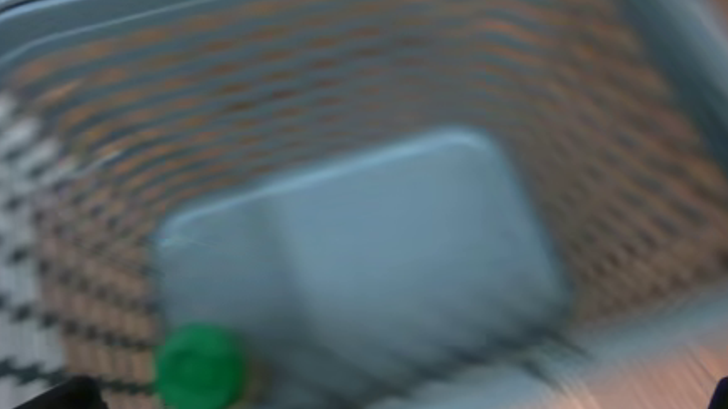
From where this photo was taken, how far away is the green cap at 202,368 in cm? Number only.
39

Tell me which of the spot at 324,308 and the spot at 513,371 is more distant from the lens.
spot at 324,308

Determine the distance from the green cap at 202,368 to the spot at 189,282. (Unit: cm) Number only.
13

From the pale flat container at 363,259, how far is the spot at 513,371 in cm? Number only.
29

